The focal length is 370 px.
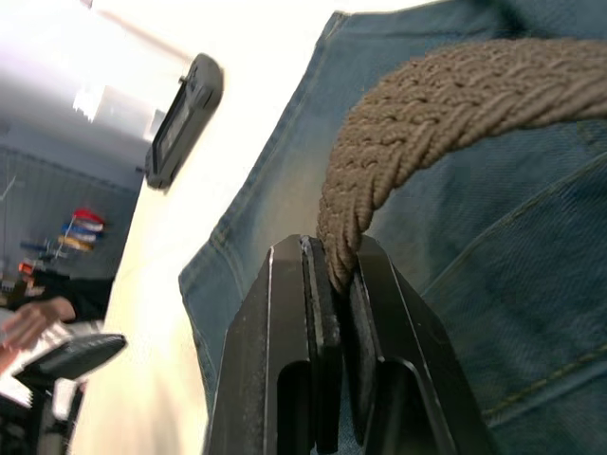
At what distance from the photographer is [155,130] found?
2.365ft

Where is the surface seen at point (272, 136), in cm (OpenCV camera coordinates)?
(-2.5, -7.1, 30.1)

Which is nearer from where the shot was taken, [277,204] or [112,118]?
[277,204]

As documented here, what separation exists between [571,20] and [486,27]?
0.127 ft

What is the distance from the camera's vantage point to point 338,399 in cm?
6.1

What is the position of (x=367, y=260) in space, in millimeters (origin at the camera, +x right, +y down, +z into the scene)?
(12, 7, 72)

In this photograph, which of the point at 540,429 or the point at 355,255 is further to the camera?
the point at 540,429

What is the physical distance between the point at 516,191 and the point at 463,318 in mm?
45

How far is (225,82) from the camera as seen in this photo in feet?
1.651

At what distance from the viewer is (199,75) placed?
491mm

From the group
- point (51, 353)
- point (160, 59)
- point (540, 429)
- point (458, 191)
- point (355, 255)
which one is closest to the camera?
point (355, 255)

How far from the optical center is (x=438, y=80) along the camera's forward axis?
0.066 m

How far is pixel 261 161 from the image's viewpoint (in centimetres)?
30.6

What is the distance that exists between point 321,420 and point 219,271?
0.259 meters

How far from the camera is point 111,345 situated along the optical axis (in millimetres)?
227

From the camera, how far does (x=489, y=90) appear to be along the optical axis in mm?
60

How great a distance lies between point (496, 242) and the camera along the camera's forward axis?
0.398 ft

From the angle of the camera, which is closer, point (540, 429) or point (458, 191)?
point (540, 429)

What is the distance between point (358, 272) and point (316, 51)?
26.0 centimetres

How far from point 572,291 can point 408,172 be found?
71 mm

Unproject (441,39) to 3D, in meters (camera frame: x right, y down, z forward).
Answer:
(0.065, -0.087, 0.172)

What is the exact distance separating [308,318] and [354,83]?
200mm

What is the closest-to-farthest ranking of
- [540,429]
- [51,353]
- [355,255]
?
[355,255], [540,429], [51,353]
